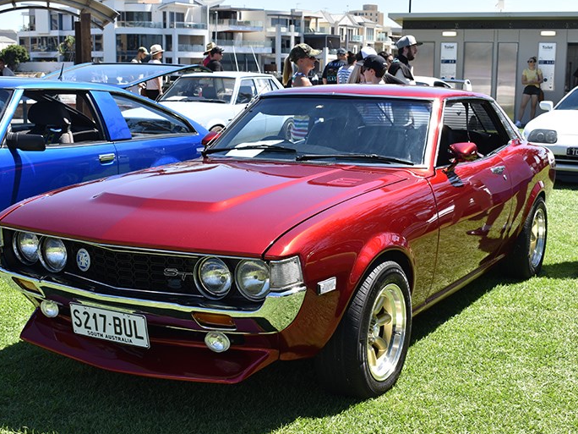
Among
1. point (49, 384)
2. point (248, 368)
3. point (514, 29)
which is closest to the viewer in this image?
point (248, 368)

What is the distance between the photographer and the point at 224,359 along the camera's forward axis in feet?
11.7

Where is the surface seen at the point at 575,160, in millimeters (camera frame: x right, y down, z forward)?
(3945, -781, 11093)

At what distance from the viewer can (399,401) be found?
3.91 meters

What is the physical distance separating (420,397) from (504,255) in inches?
85.4

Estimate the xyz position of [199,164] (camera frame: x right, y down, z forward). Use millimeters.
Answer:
(-541, -315, 4847)

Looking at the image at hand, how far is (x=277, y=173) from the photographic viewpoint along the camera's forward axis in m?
4.40

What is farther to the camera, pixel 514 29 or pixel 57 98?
pixel 514 29

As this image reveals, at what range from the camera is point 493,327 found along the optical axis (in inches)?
200

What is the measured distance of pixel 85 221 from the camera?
3.71 metres

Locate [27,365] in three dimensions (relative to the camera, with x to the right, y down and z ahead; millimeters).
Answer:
(-1416, 801, 4361)

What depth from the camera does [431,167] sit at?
4.60 metres

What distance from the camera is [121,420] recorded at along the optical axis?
3.66 metres

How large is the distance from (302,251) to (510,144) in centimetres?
325

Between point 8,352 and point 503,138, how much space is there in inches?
151

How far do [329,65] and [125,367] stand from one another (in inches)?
475

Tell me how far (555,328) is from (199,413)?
249cm

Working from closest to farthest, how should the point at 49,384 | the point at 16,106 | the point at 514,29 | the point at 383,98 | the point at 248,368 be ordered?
the point at 248,368 → the point at 49,384 → the point at 383,98 → the point at 16,106 → the point at 514,29

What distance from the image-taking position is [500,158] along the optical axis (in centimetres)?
562

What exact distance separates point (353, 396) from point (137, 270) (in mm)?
1194

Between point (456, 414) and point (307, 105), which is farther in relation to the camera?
point (307, 105)

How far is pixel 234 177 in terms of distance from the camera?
431 centimetres
